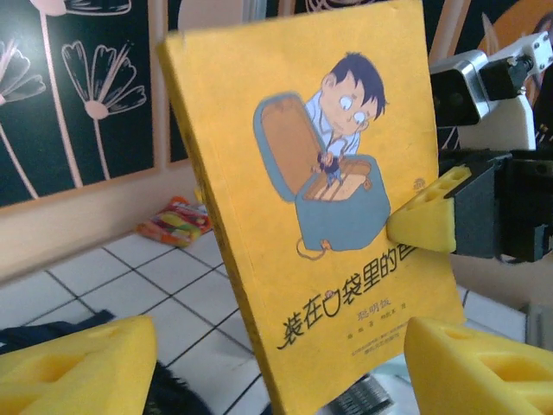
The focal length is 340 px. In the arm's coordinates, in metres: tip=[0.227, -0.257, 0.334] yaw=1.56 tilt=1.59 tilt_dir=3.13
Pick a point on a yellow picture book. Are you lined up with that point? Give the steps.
Yellow picture book: pixel (304, 111)
Where the gripper would land if lowered straight down: below the image
Offset right in the image ≈ 0.008 m
Offset up in the image ≈ 0.107 m
Image right, in the arm's axes = (cos(yaw), sin(yaw)) = (cos(1.56), sin(1.56)) = (0.011, 1.000)
Image up, in the arm's axes = (-sin(yaw), cos(yaw)) = (-1.000, 0.011)
Move = offset right * image right + offset up * image up = 0.008 * (0.011, 1.000) + 0.107 * (-1.000, 0.011) = (-0.107, 0.009) m
New position = tip + move = (0.227, -0.257) + (-0.107, 0.009) = (0.120, -0.248) m
Distance to move = sqrt((-0.107)^2 + 0.009^2) = 0.107 m
Lined up (within 0.02 m)? 0.107 >= 0.02, so no
